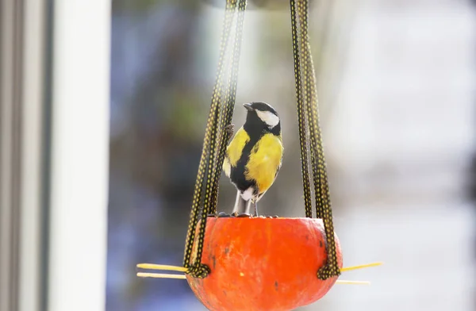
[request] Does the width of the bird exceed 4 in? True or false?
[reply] false
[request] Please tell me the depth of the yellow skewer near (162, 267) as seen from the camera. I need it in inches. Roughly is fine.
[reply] 31 in
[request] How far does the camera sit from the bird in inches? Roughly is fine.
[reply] 35 in
